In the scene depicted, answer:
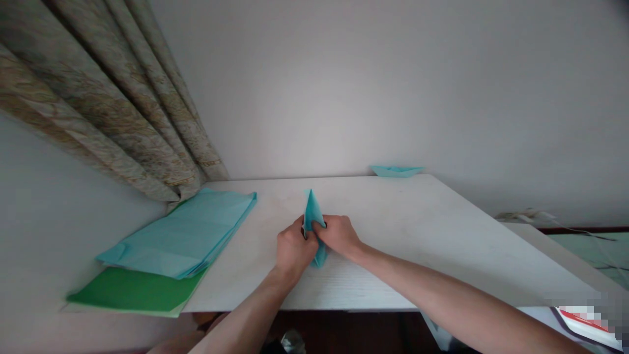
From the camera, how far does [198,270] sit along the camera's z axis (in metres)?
0.299

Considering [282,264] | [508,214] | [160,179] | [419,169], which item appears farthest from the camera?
[508,214]

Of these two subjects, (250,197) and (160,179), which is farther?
(250,197)

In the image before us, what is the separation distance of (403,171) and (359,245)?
1.482 feet

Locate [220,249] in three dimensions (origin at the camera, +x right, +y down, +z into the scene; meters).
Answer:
(-0.204, 0.233, 0.345)

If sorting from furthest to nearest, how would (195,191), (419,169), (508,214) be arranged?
1. (508,214)
2. (419,169)
3. (195,191)

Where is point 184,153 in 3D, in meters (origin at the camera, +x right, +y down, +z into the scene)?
(-0.326, -0.063, 0.395)

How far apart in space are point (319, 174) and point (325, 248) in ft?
1.159

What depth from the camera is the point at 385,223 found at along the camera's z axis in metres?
0.399

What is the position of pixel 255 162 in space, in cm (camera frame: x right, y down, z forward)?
(-22.9, -5.5, 63.6)

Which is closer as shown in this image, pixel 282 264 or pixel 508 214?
pixel 282 264

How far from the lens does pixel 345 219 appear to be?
0.317 meters

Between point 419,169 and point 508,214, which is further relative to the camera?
point 508,214

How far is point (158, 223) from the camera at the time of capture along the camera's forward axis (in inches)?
16.02

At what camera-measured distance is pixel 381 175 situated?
595mm

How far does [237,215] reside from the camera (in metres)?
0.430

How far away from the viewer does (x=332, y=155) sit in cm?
59.6

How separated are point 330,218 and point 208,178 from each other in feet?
1.808

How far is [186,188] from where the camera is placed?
0.456 m

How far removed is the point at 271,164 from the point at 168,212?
369 mm

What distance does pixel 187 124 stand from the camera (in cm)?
40.2

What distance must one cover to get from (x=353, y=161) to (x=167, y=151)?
1.820 ft

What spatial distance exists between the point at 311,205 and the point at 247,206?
239 mm
